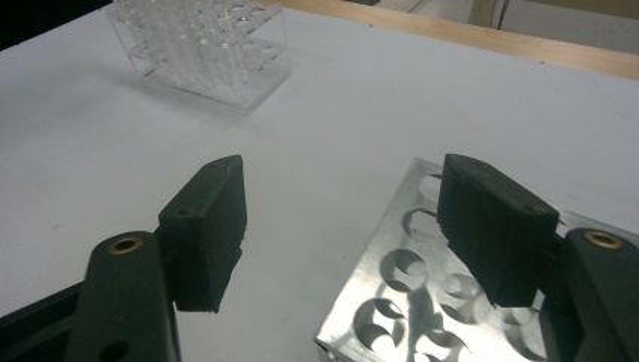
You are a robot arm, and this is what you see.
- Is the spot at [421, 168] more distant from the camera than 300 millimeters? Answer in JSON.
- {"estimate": false}
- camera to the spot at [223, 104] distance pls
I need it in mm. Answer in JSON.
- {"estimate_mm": 329}
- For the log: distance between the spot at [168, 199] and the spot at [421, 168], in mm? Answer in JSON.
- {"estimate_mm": 191}
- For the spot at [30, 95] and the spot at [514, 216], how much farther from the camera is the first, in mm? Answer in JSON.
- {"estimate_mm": 283}
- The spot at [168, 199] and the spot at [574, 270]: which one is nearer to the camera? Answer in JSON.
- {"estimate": "spot at [574, 270]"}
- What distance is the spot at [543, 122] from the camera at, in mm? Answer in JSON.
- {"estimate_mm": 287}
